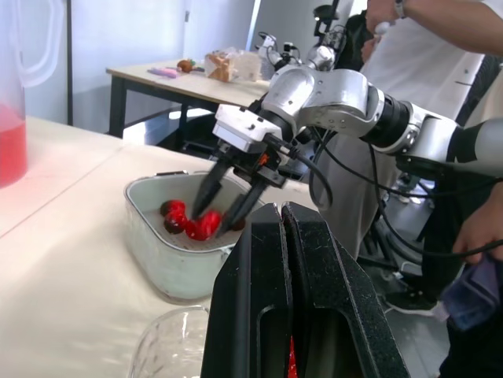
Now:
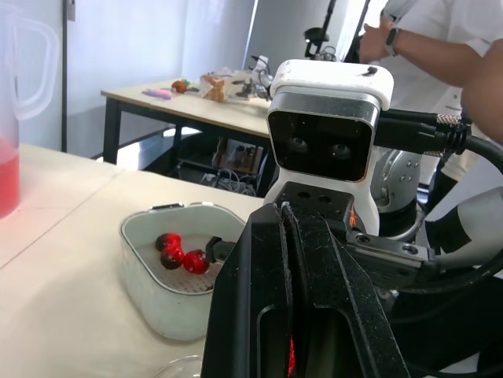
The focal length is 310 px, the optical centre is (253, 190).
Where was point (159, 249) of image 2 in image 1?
[163, 214]
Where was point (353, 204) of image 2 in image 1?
moved
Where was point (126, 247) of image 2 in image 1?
[131, 209]
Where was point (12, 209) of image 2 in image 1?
[20, 176]
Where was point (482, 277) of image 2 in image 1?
moved
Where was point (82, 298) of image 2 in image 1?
[89, 258]
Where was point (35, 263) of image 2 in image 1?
[43, 226]
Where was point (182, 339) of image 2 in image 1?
[186, 297]
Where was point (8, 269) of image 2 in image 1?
[17, 231]
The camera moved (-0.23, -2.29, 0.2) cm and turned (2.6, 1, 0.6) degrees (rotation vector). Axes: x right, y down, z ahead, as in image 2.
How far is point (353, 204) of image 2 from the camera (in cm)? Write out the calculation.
Same point in image 1: it moved, so can't triangulate
Depth by eye ≈ 14.0 cm
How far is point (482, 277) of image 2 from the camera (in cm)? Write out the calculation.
Same point in image 1: it moved, so can't triangulate
Depth by eye ≈ 13.0 cm
